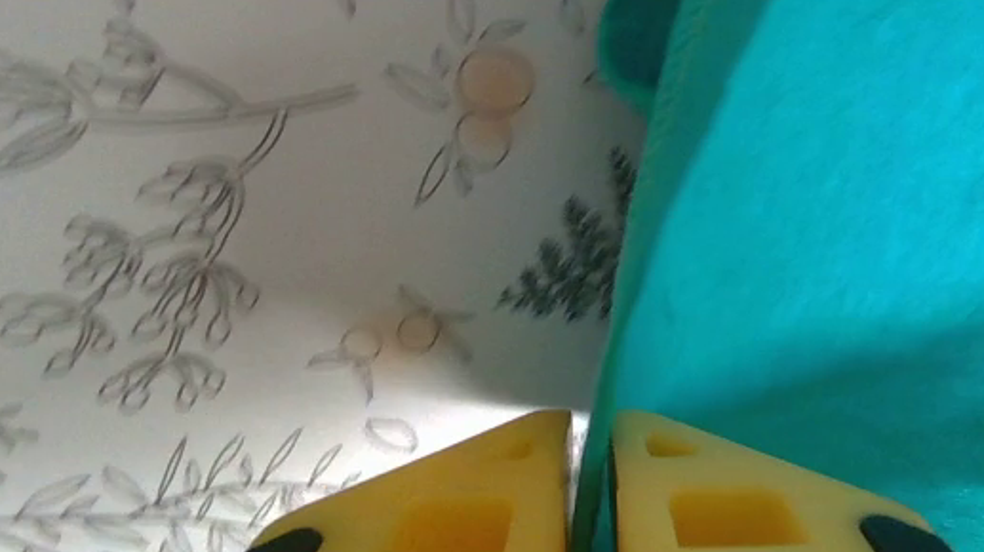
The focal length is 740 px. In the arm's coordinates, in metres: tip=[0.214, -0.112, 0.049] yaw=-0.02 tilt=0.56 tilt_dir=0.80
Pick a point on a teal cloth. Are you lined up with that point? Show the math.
Teal cloth: pixel (899, 278)
Where the gripper would land: (505, 359)
Error right in the image ≈ 0.056 m
Error up in the image ≈ 0.014 m
Image right, in the arm's axes = (cos(yaw), sin(yaw)) = (cos(-0.02), sin(-0.02)) = (1.000, -0.020)
Image up, in the arm's axes = (-sin(yaw), cos(yaw)) = (0.020, 1.000)
Move = error right × image right + error up × image up = 0.056 × (1.000, -0.020) + 0.014 × (0.020, 1.000) = (0.056, 0.013) m
Target = tip + move = (0.214, -0.112) + (0.056, 0.013) = (0.270, -0.099) m
Length of the move = √(0.056² + 0.013²) = 0.057 m
Lined up (within 0.02 m)? 0.057 ≥ 0.02, so no
